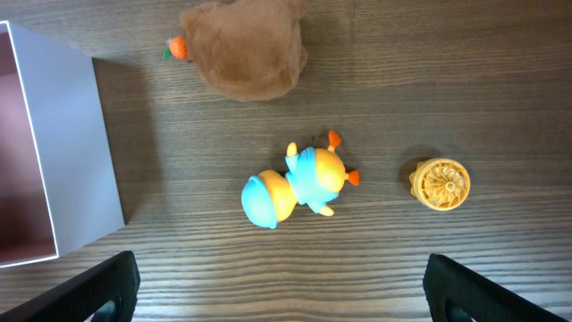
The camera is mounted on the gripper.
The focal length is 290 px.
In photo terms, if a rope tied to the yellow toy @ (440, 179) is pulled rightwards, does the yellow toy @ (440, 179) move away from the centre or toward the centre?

away from the centre

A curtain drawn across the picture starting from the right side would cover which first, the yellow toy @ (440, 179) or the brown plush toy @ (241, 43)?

the yellow toy

